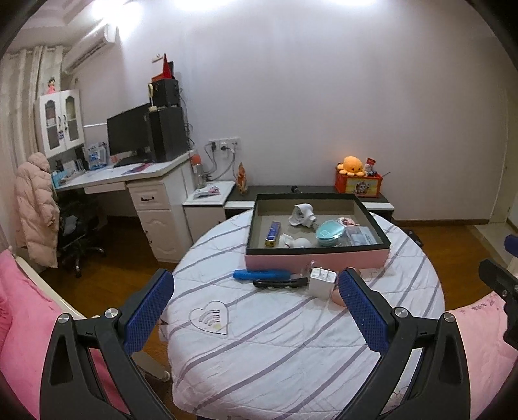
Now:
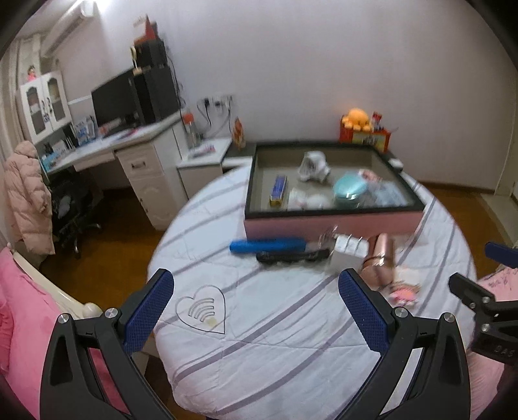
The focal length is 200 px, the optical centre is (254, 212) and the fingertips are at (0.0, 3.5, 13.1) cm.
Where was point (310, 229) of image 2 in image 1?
[295, 263]
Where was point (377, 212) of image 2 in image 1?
[350, 250]
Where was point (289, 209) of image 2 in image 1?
[279, 248]
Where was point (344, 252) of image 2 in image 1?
[317, 278]
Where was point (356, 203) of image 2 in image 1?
[334, 243]
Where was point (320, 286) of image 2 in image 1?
[300, 304]
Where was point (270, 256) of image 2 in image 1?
[263, 282]
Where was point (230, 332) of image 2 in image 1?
[231, 334]
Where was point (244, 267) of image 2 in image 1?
[243, 289]
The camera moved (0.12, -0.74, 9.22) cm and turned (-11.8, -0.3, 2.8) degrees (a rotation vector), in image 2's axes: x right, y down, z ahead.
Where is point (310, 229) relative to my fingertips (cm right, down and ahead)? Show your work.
Same point in image 1: (295, 263)
Lens distortion: small
With the camera's turn undone = (295, 263) rotated by (11.8, 0.3, -2.8) degrees = (296, 219)
Shift in x = 296 − 310 = -14 px
Pixels from centre = 296 − 254 = 42 px
Depth = (focal length × move right − pixels from centre × move ahead) ÷ shift = (200 × 0.12 − 42 × 9.22) ÷ (-14) = (24 − 387.24) ÷ (-14) = -363.24 ÷ (-14) = 25.9 cm
Right of the camera ≈ 7.6 cm
Down from the camera ≈ 2.3 cm
Offset = (right, down, depth) − fingertips = (7.6, 2.3, 25.9) − (0.0, 3.5, 13.1) = (7.6, -1.2, 12.8) cm
Is that point where the fingertips would close? no
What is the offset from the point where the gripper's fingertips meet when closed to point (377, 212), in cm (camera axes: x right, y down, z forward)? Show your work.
Same point in image 1: (350, 250)
Lens distortion: too large to triangulate
Estimated depth ≈ 23.1 cm
Right of the camera ≈ 16.4 cm
Down from the camera ≈ 0.0 cm
Offset = (right, down, depth) − fingertips = (16.4, 0.0, 23.1) − (0.0, 3.5, 13.1) = (16.4, -3.5, 10.0) cm
Is that point where the fingertips would close? no
